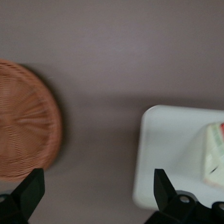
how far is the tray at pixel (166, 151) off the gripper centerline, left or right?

Roughly 13.9 cm right.

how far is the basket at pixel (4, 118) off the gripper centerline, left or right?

Roughly 26.3 cm left.

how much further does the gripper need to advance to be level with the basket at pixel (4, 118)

31.0 cm along the approach axis.

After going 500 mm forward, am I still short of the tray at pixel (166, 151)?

No.

